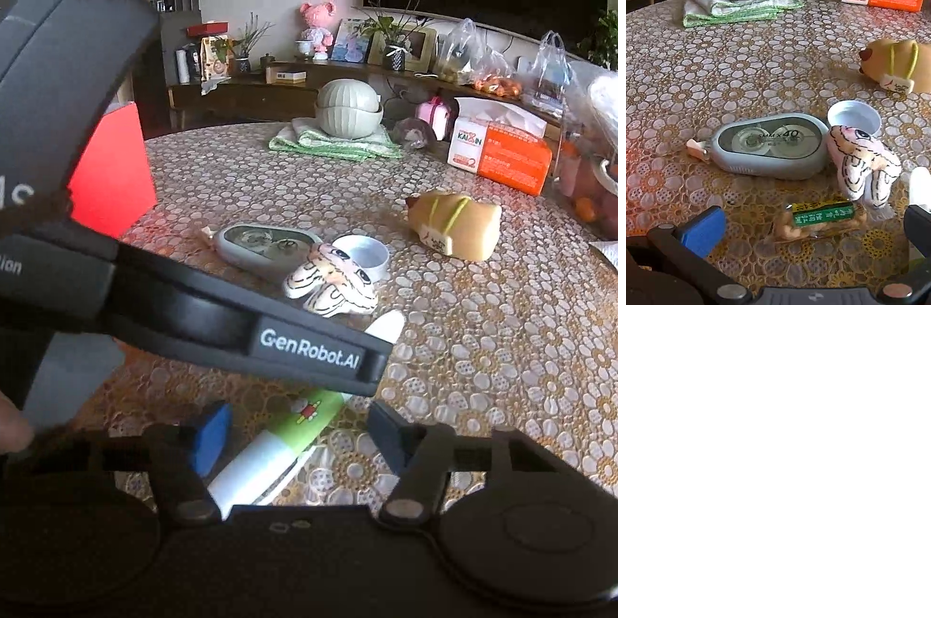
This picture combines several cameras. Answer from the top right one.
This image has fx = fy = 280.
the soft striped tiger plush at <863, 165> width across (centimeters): 4.0
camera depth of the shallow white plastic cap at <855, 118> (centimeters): 20.6
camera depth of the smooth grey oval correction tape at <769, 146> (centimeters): 17.8
